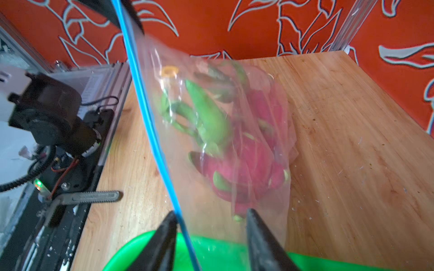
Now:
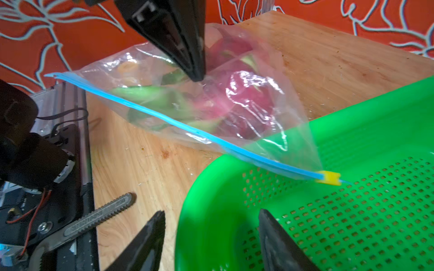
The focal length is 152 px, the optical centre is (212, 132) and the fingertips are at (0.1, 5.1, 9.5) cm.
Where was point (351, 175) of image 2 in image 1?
out of view
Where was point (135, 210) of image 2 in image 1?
[118, 207]
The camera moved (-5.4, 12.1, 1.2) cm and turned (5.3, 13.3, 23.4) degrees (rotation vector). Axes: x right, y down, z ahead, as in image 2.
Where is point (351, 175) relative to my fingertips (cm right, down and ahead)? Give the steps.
Same point in image 1: out of view, so can't triangulate
Depth by eye ≈ 20.1 cm
Right of the camera ≈ 18.5 cm
Down from the camera ≈ 5.4 cm
Offset = (right, down, depth) - fingertips = (18.5, 5.4, 20.1) - (0.1, 5.1, 9.5) = (18.4, 0.3, 10.6) cm
Between the fingers? no
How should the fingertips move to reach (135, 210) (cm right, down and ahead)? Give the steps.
Same point in image 1: (118, 207)
Lens distortion: small
With the camera's turn undone = (118, 207) rotated by (-5.3, -13.3, -23.4) degrees = (106, 289)
Parallax in y = 289 - 210 = 79 px
Pixels from centre = 289 - 132 = 157 px
Depth = (focal length * move down - pixels from centre * move ahead) / parallax = (152 * 12.1 - 157 * 1.2) / 79 = (1839.2 - 188.4) / 79 = 1650.8 / 79 = 20.9 cm
Right of the camera ≈ -10.5 cm
Down from the camera ≈ 10.0 cm
Offset = (right, down, depth) - fingertips = (-10.5, 10.0, 20.9) - (0.1, 5.1, 9.5) = (-10.6, 4.9, 11.4) cm
Between the fingers? no
